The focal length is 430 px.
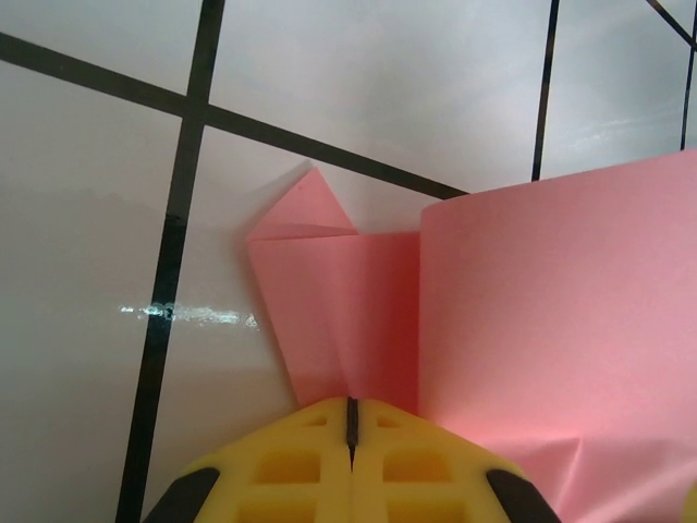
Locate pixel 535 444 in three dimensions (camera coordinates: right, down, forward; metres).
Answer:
(0.042, 0.040, 0.095)

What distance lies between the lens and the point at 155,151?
0.075 m

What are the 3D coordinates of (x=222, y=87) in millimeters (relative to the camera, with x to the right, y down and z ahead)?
(-23, -33, 81)

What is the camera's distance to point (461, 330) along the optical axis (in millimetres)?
86

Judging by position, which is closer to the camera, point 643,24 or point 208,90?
point 208,90

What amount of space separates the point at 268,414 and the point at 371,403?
0.021 m

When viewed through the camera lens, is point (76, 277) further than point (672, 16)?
No

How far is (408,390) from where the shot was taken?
102 mm

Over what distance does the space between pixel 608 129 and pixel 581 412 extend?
11.1 cm

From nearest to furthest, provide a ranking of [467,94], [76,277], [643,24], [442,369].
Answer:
[76,277] < [442,369] < [467,94] < [643,24]

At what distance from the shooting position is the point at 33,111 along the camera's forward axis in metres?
0.066

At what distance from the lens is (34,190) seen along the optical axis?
0.216 ft

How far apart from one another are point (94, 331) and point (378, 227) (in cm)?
6.1

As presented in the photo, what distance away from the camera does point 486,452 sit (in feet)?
0.225

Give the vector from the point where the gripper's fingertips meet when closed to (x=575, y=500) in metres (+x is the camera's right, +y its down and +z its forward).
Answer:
(0.050, 0.019, 0.002)

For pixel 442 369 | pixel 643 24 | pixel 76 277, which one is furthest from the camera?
pixel 643 24

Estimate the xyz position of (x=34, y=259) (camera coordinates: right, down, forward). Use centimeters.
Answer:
(-4.8, -0.1, 6.6)

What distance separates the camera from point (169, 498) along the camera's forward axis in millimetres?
58

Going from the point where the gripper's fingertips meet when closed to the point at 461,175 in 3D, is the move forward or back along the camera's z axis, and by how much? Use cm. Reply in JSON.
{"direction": "forward", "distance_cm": 2.1}

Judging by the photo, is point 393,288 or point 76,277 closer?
point 76,277

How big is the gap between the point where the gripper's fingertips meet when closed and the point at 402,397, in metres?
0.014

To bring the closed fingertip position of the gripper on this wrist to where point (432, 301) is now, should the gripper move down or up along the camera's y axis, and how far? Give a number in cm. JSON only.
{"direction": "up", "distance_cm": 2.7}

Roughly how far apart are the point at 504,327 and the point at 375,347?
0.029m

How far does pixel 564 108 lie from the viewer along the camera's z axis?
13.9 centimetres

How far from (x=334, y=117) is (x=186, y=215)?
0.038 metres

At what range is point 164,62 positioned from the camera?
75 millimetres
